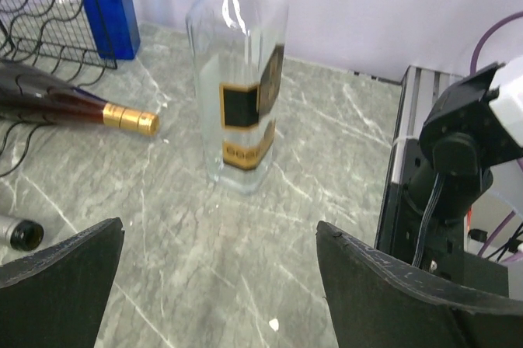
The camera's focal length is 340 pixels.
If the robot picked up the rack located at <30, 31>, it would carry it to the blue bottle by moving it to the right in the frame.
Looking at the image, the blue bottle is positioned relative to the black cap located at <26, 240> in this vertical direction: up.
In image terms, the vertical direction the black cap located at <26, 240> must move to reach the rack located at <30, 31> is up.
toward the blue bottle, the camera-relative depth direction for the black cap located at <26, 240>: farther
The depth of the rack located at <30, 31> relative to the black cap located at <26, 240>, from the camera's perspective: farther.
